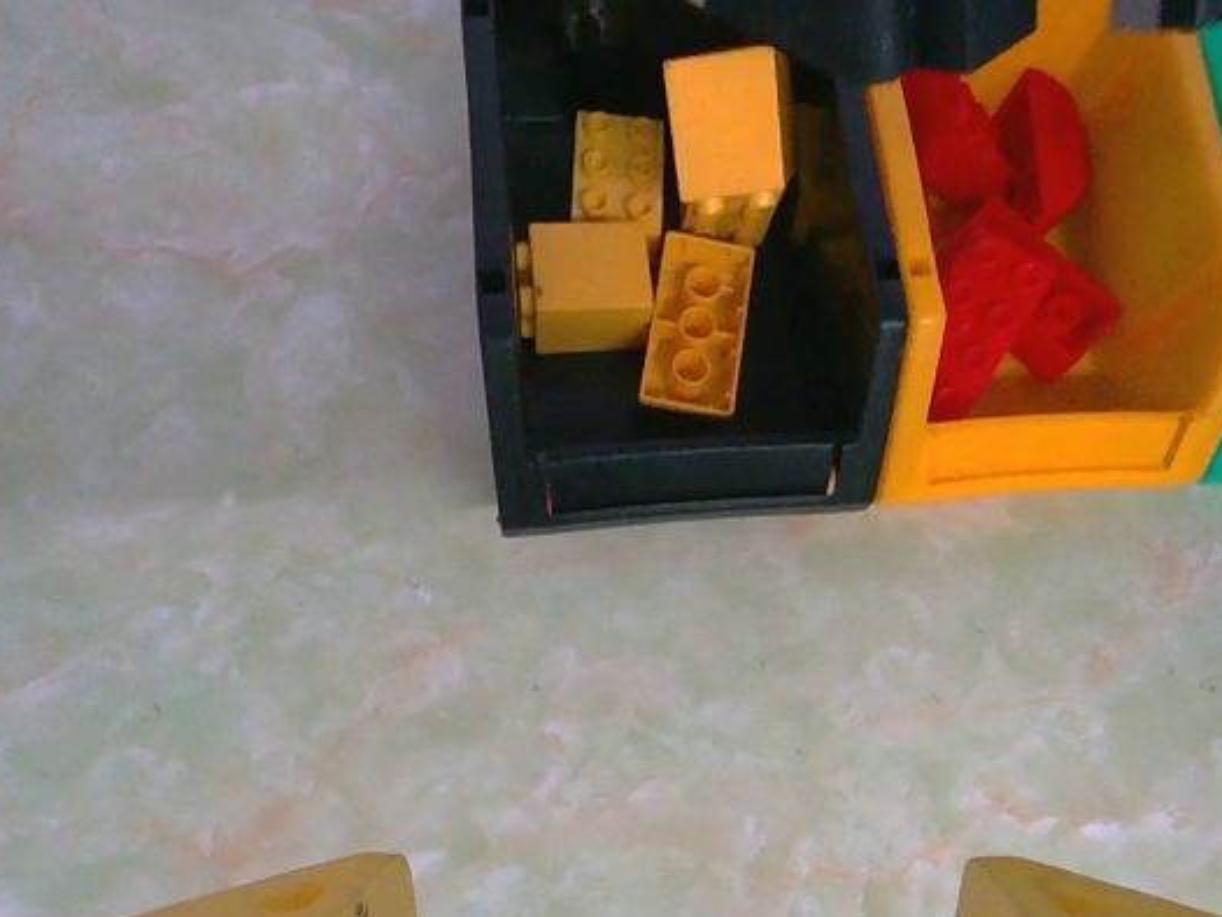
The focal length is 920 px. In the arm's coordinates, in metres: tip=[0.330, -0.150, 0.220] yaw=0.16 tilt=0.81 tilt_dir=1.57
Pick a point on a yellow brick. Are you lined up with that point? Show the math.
Yellow brick: at (692, 359)
Spot straight below the gripper: (582, 830)
Gap right in the picture ≈ 0.030 m
Gap up in the picture ≈ 0.154 m
Picture right, in the arm's axes = (cos(yaw), sin(yaw)) = (cos(0.16), sin(0.16)) = (0.987, 0.159)
Picture up, in the arm's axes = (-sin(yaw), cos(yaw)) = (-0.159, 0.987)
Move = gap right × picture right + gap up × picture up = 0.030 × (0.987, 0.159) + 0.154 × (-0.159, 0.987) = (0.005, 0.157) m
New position = tip + move = (0.330, -0.150) + (0.005, 0.157) = (0.335, 0.007) m
Distance to move = √(0.005² + 0.157²) = 0.157 m
Lined up (within 0.02 m)? 0.157 ≥ 0.02, so no
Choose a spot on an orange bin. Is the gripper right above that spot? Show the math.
Orange bin: at (1164, 233)
Spot straight below the gripper: (582, 830)
Gap right in the picture ≈ 0.188 m
Gap up in the picture ≈ 0.199 m
Picture right, in the arm's axes = (cos(yaw), sin(yaw)) = (cos(0.16), sin(0.16)) = (0.987, 0.159)
Picture up, in the arm's axes = (-sin(yaw), cos(yaw)) = (-0.159, 0.987)
Move = gap right × picture right + gap up × picture up = 0.188 × (0.987, 0.159) + 0.199 × (-0.159, 0.987) = (0.154, 0.226) m
New position = tip + move = (0.330, -0.150) + (0.154, 0.226) = (0.484, 0.076) m
Distance to move = √(0.154² + 0.226²) = 0.273 m
Lined up (within 0.02 m)? 0.273 ≥ 0.02, so no
